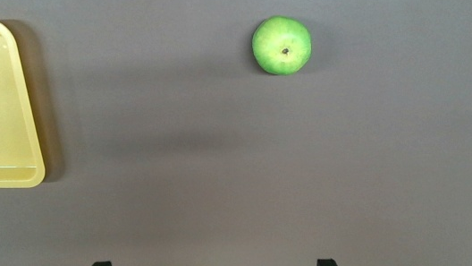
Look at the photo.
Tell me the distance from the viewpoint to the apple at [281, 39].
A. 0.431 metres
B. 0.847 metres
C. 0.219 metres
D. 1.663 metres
A. 0.431 metres

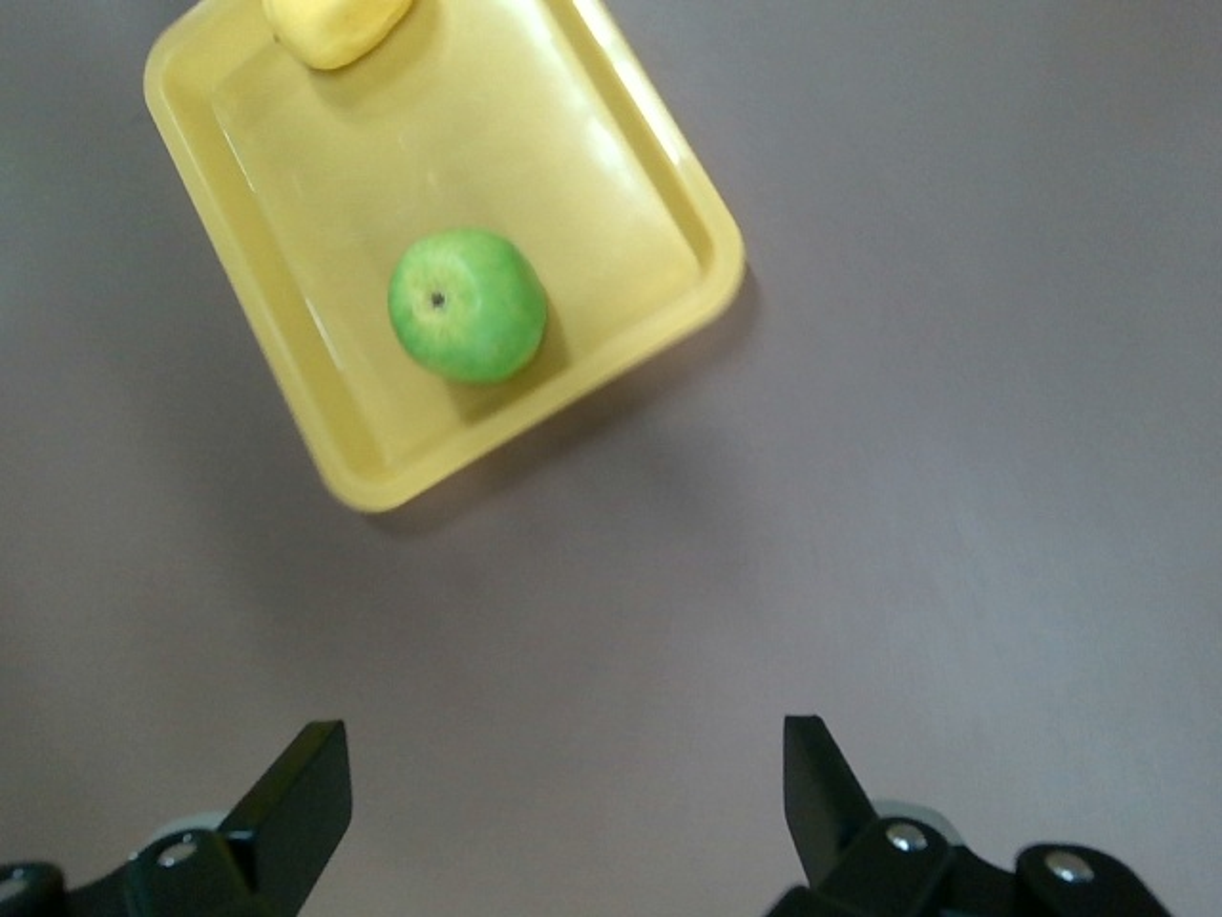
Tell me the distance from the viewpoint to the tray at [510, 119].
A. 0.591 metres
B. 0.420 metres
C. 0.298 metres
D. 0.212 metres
B. 0.420 metres

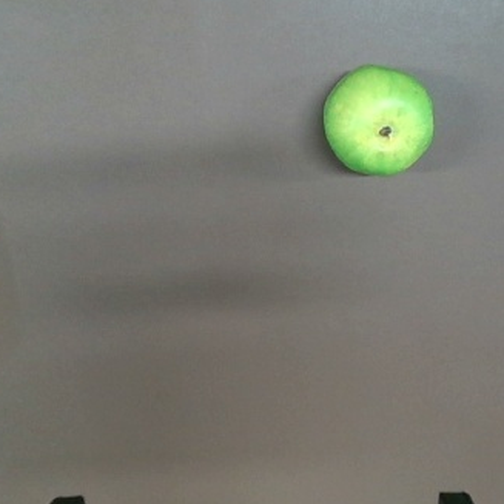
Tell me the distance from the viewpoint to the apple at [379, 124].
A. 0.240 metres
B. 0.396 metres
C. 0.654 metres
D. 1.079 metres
B. 0.396 metres

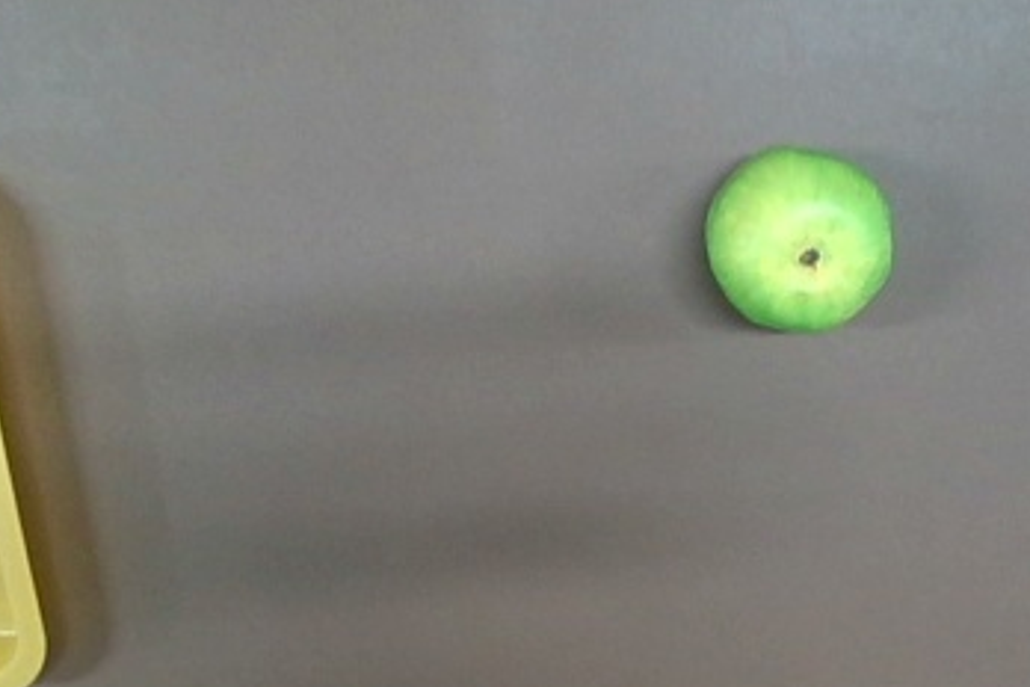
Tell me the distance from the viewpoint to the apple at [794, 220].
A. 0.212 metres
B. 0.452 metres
B. 0.452 metres

